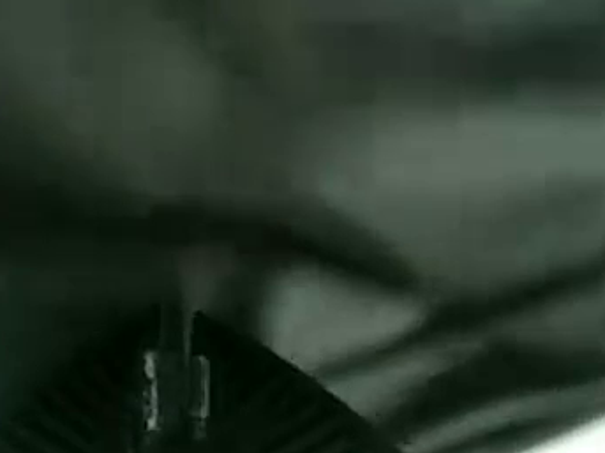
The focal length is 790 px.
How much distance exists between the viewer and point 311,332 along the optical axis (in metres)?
0.156

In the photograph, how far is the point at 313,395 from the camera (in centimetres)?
11.1

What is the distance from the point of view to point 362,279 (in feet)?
0.501

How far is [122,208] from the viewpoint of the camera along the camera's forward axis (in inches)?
5.59

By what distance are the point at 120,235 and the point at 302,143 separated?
3.7cm

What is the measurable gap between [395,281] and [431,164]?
0.079ft

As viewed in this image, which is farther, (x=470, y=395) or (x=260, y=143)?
(x=470, y=395)

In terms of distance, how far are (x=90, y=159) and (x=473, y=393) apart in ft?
0.296

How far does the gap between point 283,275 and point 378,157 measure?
28 millimetres

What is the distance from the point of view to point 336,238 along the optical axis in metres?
0.148

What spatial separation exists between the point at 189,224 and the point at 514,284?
63 millimetres

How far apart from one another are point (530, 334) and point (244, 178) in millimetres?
66

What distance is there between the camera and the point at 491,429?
6.73 inches

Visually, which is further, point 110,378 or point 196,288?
point 196,288

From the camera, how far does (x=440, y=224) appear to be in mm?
149

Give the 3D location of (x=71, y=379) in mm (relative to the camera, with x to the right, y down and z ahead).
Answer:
(-32, 21, 109)

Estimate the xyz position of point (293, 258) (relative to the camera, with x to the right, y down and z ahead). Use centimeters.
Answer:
(-0.2, 0.6, 14.9)

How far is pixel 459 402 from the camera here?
0.550 feet

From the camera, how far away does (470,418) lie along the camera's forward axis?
0.556 ft

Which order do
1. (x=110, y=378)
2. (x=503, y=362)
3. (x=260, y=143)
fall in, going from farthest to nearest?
(x=503, y=362) → (x=260, y=143) → (x=110, y=378)

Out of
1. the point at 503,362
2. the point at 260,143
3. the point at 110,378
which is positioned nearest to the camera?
the point at 110,378

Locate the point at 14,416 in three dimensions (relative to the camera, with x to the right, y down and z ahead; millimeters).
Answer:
(-37, 24, 99)
